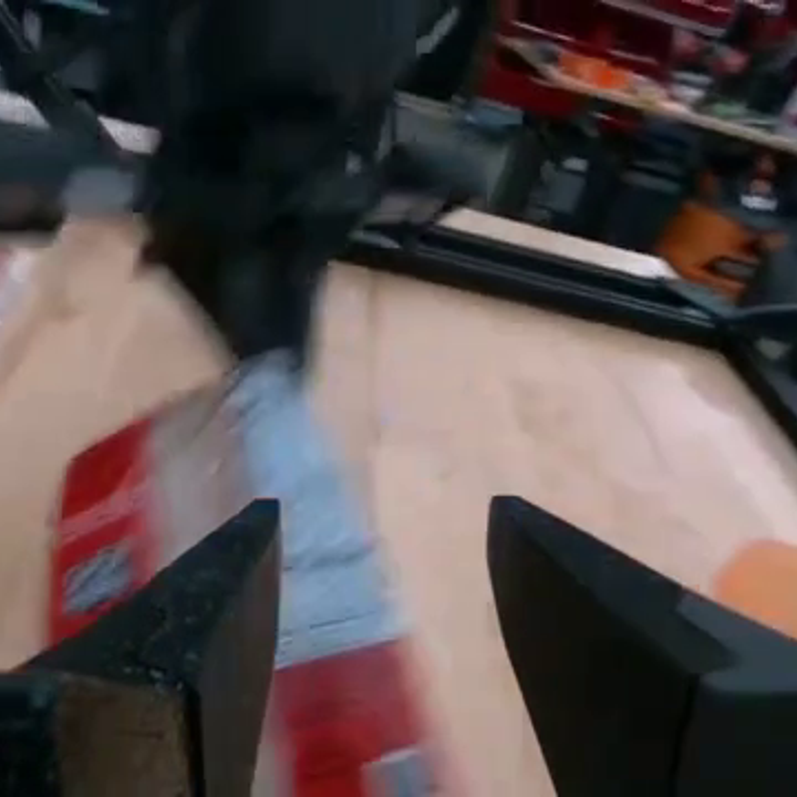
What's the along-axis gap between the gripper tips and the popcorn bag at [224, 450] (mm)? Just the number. 87
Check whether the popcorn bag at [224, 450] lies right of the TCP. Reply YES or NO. NO.
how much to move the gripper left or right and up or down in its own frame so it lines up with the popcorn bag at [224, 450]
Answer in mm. left: 36, down: 27
